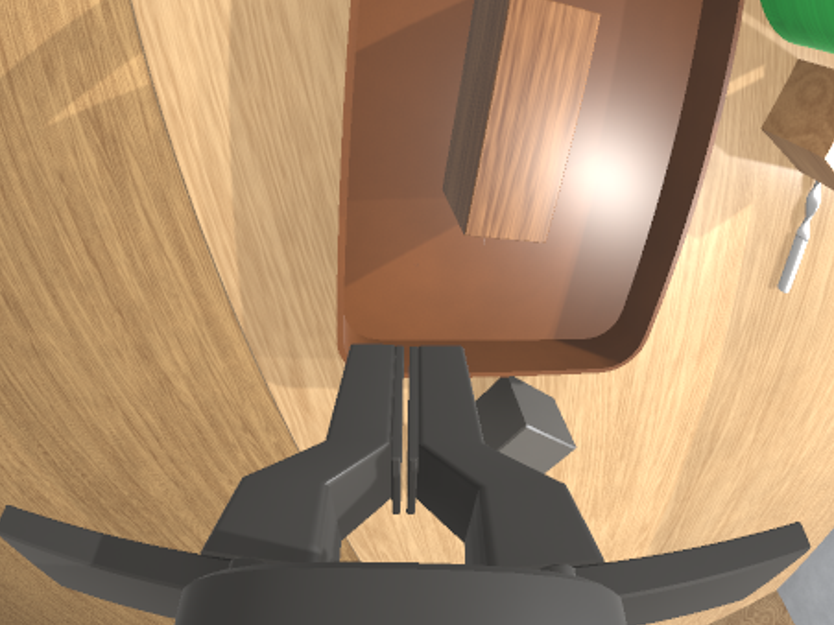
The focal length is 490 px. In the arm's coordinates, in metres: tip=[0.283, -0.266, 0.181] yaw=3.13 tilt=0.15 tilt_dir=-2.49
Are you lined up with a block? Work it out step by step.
Block: at (517, 113)
Spot straight below the gripper: (377, 181)
Gap right in the image ≈ 0.044 m
Gap up in the image ≈ 0.041 m
Image right, in the arm's axes = (cos(yaw), sin(yaw)) = (cos(3.13), sin(3.13)) = (-1.000, 0.012)
Image up, in the arm's axes = (-sin(yaw), cos(yaw)) = (-0.012, -1.000)
Move = gap right × image right + gap up × image up = 0.044 × (-1.000, 0.012) + 0.041 × (-0.012, -1.000) = (-0.044, -0.040) m
New position = tip + move = (0.283, -0.266) + (-0.044, -0.040) = (0.239, -0.306) m
Length of the move = √((-0.044)² + (-0.040)²) = 0.059 m
Lined up (within 0.02 m)? 0.059 ≥ 0.02, so no
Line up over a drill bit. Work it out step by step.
Drill bit: at (799, 240)
Spot straight below the gripper: (377, 181)
Gap right in the image ≈ 0.266 m
Gap up in the image ≈ -0.027 m
Image right, in the arm's axes = (cos(yaw), sin(yaw)) = (cos(3.13), sin(3.13)) = (-1.000, 0.012)
Image up, in the arm's axes = (-sin(yaw), cos(yaw)) = (-0.012, -1.000)
Move = gap right × image right + gap up × image up = 0.266 × (-1.000, 0.012) + (-0.027) × (-0.012, -1.000) = (-0.266, 0.030) m
New position = tip + move = (0.283, -0.266) + (-0.266, 0.030) = (0.017, -0.236) m
Length of the move = √((-0.266)² + 0.030²) = 0.268 m
Lined up before moving (within 0.02 m)? 0.268 ≥ 0.02, so no
